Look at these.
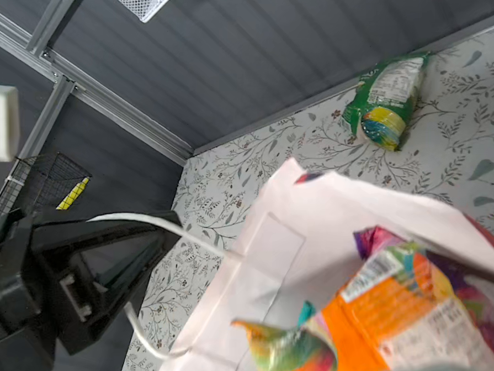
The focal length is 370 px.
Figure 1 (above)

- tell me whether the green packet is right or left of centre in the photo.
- right
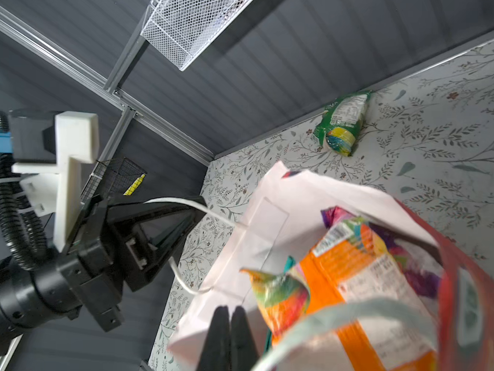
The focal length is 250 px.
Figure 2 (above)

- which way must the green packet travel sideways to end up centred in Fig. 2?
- left
